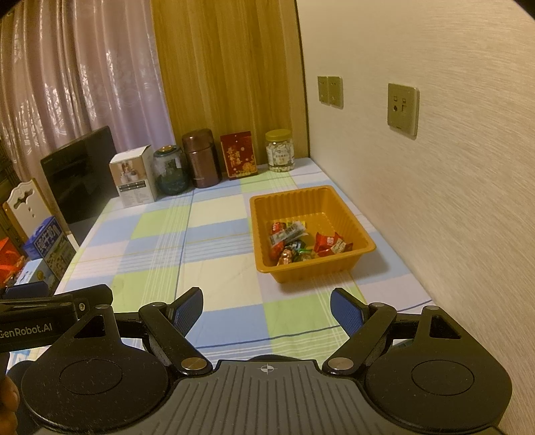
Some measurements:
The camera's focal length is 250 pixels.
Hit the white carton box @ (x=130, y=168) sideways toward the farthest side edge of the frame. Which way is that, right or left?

Right

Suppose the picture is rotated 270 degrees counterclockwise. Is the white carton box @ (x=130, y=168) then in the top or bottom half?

Top

